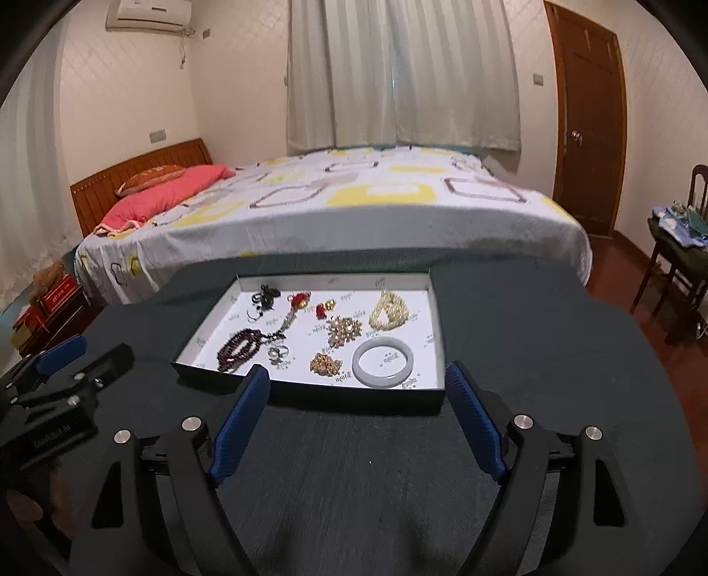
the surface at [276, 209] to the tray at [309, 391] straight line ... 20.4in
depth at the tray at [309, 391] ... 9.9in
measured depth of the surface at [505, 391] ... 9.8in
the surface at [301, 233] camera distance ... 23.5in
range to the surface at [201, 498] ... 1.8in
